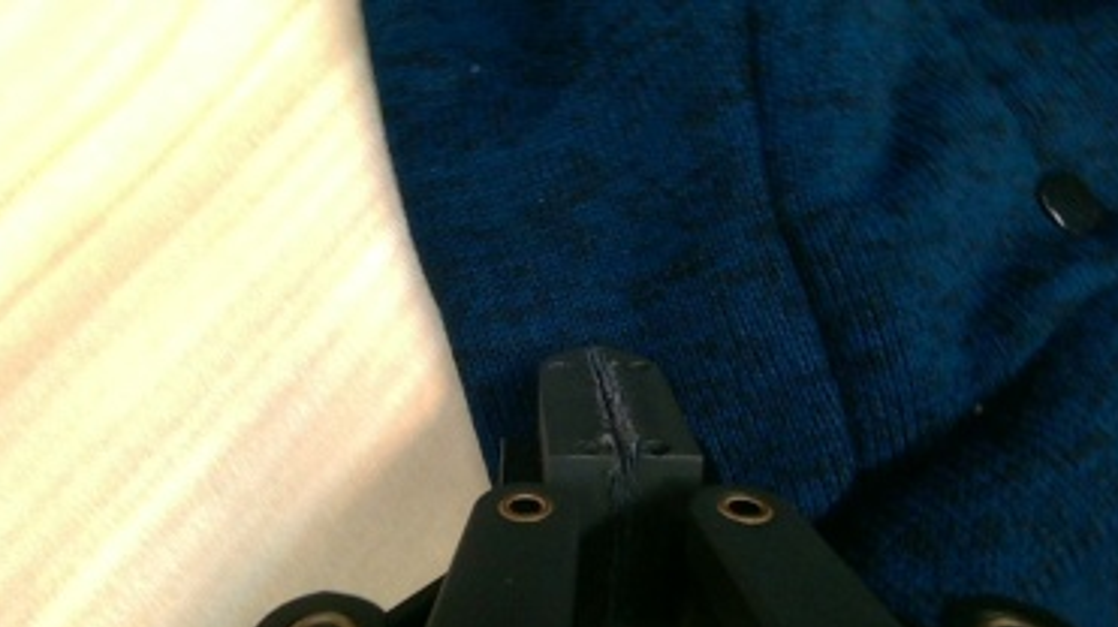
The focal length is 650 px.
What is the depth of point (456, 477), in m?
0.112
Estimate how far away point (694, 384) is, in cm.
10.0
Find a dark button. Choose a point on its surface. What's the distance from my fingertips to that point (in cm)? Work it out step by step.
Where the fingertips would meet: at (596, 399), depth ≈ 11.2 cm
Dark button: at (1068, 197), depth ≈ 12.6 cm
Forward = object depth − fingertip depth = 12.6 − 11.2 = 1.4 cm
Right of the fingertips ≈ 9.4 cm
Down from the fingertips ≈ -3.8 cm
Straight-line distance = √(forward² + right² + down²) = √(1.4² + 9.4² + (-3.8)²) = 10.2 cm
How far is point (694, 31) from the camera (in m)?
0.117
